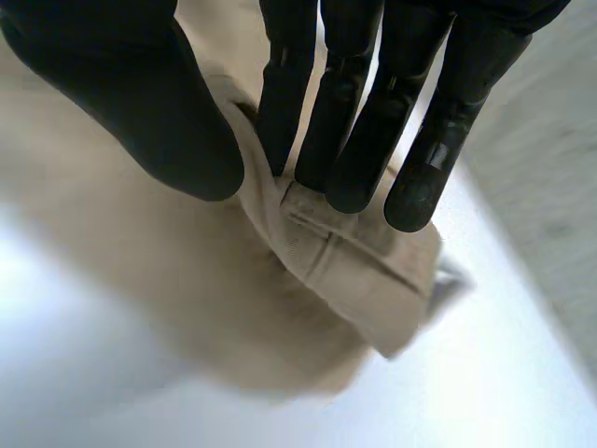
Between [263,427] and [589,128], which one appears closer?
[263,427]

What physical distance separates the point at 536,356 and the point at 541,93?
32.4cm

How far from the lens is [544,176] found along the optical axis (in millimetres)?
485

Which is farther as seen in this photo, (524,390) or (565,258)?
(565,258)

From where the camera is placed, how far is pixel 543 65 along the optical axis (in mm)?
450

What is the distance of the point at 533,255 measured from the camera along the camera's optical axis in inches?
20.37

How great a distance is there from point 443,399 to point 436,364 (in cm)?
2.9

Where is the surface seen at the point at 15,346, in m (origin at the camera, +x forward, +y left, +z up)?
(0.162, 0.125, -0.056)

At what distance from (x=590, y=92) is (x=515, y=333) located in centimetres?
29.7

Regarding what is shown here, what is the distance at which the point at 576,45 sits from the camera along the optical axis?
0.426 meters

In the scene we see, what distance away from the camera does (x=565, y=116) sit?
1.478ft

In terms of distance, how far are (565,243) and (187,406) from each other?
1.723 ft

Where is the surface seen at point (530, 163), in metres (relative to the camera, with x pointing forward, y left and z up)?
(0.490, -0.316, 0.077)

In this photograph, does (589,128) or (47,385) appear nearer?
(47,385)

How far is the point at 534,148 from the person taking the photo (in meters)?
0.483

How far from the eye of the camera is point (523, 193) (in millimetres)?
505

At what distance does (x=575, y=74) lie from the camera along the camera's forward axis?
43.4 cm
